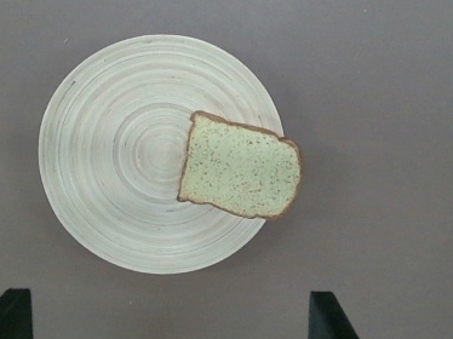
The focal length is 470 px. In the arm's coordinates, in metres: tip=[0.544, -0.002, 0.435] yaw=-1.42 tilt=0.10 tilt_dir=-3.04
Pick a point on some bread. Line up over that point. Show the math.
Bread: at (242, 168)
Spot straight below the gripper: (195, 107)
Error right in the picture ≈ 0.055 m
Error up in the picture ≈ -0.070 m
Picture right, in the arm's axes = (cos(yaw), sin(yaw)) = (cos(-1.42), sin(-1.42)) = (0.150, -0.989)
Picture up, in the arm's axes = (-sin(yaw), cos(yaw)) = (0.989, 0.150)
Move = error right × picture right + error up × picture up = 0.055 × (0.150, -0.989) + (-0.070) × (0.989, 0.150) = (-0.061, -0.065) m
Target = tip + move = (0.544, -0.002) + (-0.061, -0.065) = (0.483, -0.067) m
Length of the move = √((-0.061)² + (-0.065)²) = 0.089 m
Lined up already (within 0.02 m)? 0.089 ≥ 0.02, so no
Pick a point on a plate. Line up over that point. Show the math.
Plate: at (116, 120)
Spot straight below the gripper: (195, 107)
Error right in the picture ≈ -0.098 m
Error up in the picture ≈ -0.015 m
Picture right, in the arm's axes = (cos(yaw), sin(yaw)) = (cos(-1.42), sin(-1.42)) = (0.150, -0.989)
Picture up, in the arm's axes = (-sin(yaw), cos(yaw)) = (0.989, 0.150)
Move = error right × picture right + error up × picture up = -0.098 × (0.150, -0.989) + (-0.015) × (0.989, 0.150) = (-0.030, 0.095) m
Target = tip + move = (0.544, -0.002) + (-0.030, 0.095) = (0.514, 0.093) m
Length of the move = √((-0.030)² + 0.095²) = 0.100 m
Lined up already (within 0.02 m)? 0.100 ≥ 0.02, so no
